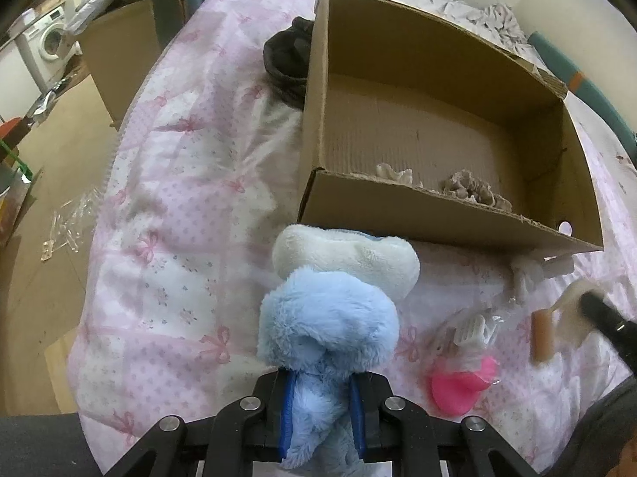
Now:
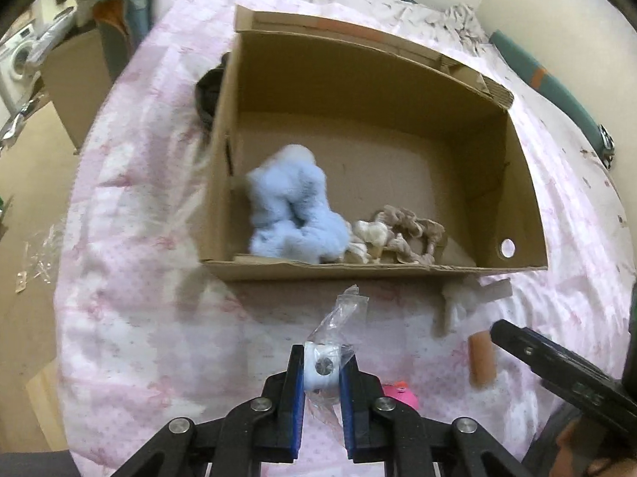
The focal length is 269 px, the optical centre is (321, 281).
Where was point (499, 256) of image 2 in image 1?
[556, 238]
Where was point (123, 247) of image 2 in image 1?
[183, 187]
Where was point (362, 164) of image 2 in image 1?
[433, 134]
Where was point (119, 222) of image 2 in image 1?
[178, 162]
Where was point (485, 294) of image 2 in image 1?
[549, 270]
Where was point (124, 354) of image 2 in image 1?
[173, 302]
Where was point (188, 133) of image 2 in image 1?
[255, 88]
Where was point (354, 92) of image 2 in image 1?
[428, 65]
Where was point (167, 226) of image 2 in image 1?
[234, 172]
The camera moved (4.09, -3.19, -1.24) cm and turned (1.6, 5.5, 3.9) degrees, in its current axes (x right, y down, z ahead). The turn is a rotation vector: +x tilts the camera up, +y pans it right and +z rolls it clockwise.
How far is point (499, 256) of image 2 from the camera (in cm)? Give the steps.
Same point in image 1: (556, 238)
Lens distortion: too large to triangulate
Estimated depth ≈ 25.1 cm
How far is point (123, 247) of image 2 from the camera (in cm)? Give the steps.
Same point in image 1: (183, 187)
Lens distortion: too large to triangulate
Estimated depth ≈ 18.4 cm
